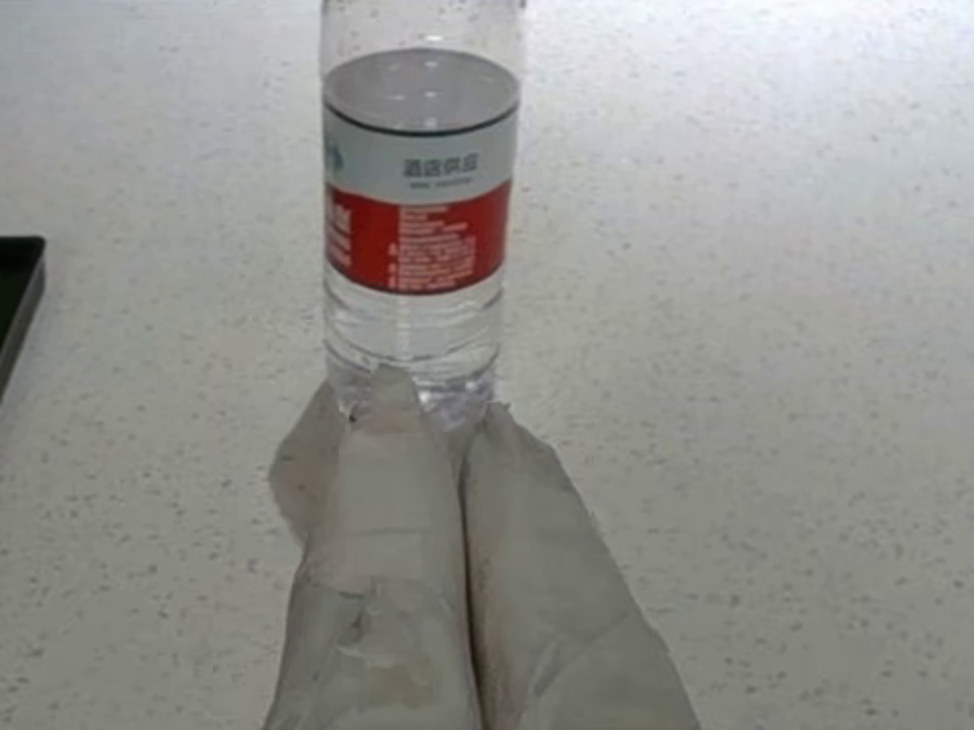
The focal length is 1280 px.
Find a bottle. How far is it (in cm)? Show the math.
Location: (422, 2)
Opposite edges: (324, 129), (515, 129)
Size in pixels = 515 - 324 = 191 px
Actual size ≈ 6.0 cm
Distance from the camera = focal length * actual size / size in pixels = 1280 * 6.0 / 191 = 40.2 cm
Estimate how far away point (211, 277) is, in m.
0.545
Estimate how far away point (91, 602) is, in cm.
40.9
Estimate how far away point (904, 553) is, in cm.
42.1
